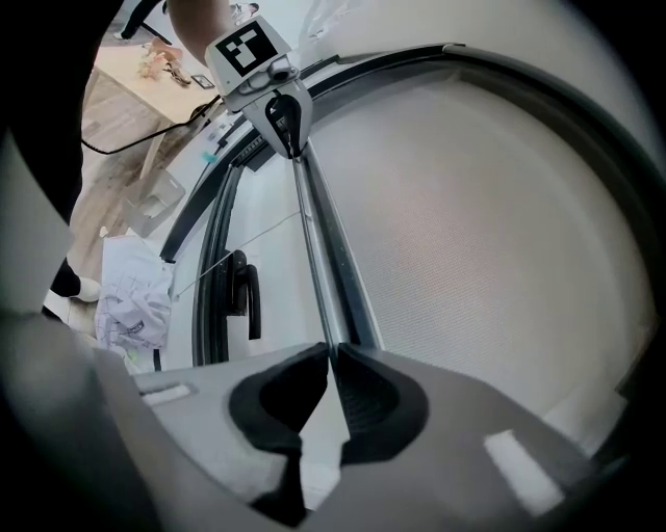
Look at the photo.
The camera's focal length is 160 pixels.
<question>At what distance from the camera does the spot at pixel column 424, row 218 appear, in metres? Tell me briefly.</question>
<answer>Roughly 0.180 m.</answer>
<question>Between the spot at pixel column 418, row 144 and the spot at pixel column 420, row 203, which is at greater depth? Answer in a sentence.</question>
<answer>The spot at pixel column 418, row 144 sits farther back.</answer>
<question>What depth would a depth sensor at the camera report for the spot at pixel column 404, row 273, in metres? Tell me briefly.</question>
<answer>Around 0.172 m.</answer>
<question>What is the depth value of the spot at pixel column 218, row 143, in metres? Tell me briefly.</question>
<answer>1.438 m from the camera.</answer>
<question>What distance is the spot at pixel column 337, row 403 from the camera at, in metres? Tell me briefly.</question>
<answer>Roughly 0.153 m from the viewpoint.</answer>
<question>What's the spatial distance between the spot at pixel column 418, row 144 and the spot at pixel column 218, row 143, in metres? Answer in a sentence.</question>
<answer>That's roughly 2.448 m.</answer>
